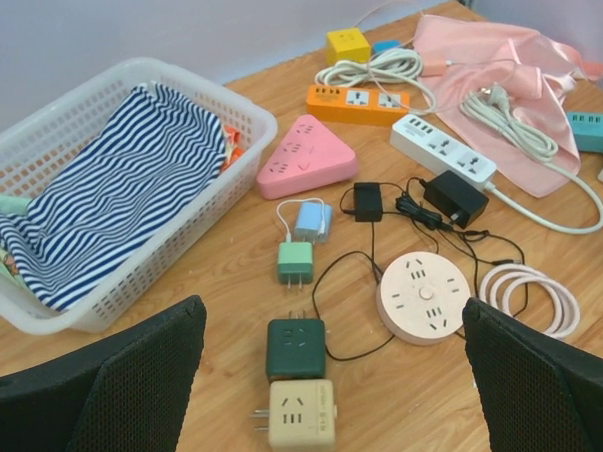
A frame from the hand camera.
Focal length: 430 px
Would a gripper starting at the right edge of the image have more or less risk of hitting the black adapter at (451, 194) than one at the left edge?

More.

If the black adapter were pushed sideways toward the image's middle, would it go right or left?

Left.

